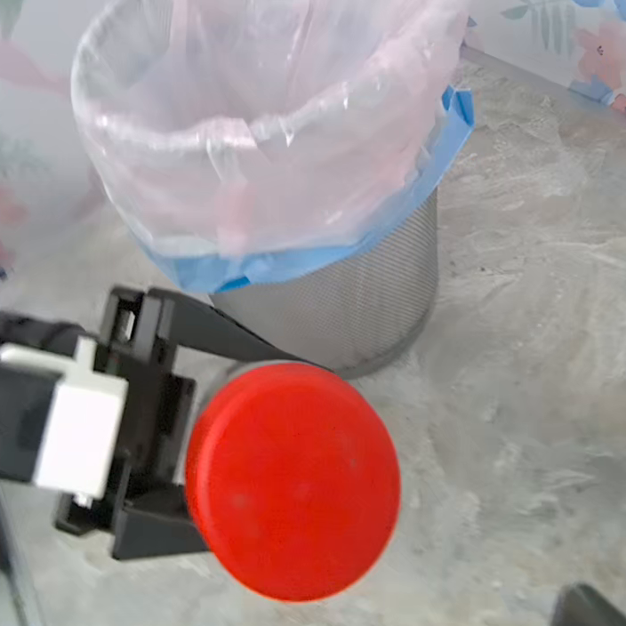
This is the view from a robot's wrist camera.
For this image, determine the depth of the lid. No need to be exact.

17cm

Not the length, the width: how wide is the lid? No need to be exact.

6cm

